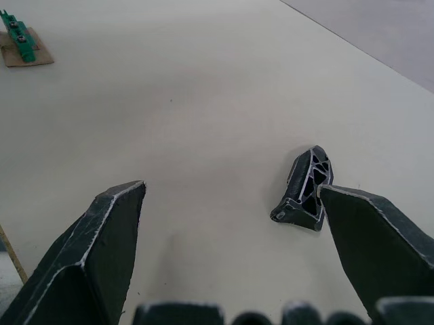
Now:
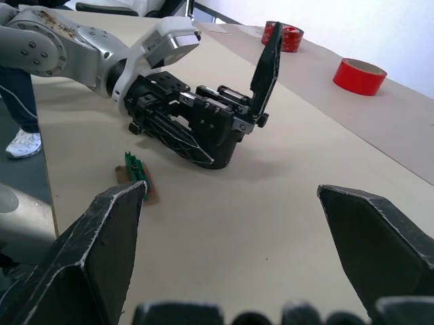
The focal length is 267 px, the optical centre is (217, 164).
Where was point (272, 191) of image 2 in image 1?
[182, 48]
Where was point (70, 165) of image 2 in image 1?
out of view
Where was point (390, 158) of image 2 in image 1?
[308, 17]
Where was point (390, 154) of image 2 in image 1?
[308, 14]
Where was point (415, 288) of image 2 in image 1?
on the gripper
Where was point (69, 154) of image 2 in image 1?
out of view
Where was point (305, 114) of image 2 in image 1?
out of view
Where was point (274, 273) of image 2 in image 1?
[180, 108]
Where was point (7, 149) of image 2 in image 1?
out of view
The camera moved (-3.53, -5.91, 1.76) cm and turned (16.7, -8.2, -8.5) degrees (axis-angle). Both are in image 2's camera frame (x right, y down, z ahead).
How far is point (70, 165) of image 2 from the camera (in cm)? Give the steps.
Match in image 1: out of view, so can't triangulate
Depth by eye ≈ 22.6 cm
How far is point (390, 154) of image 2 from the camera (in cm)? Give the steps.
Match in image 1: (308, 14)
Lens distortion: too large to triangulate
Depth by eye ≈ 35.6 cm
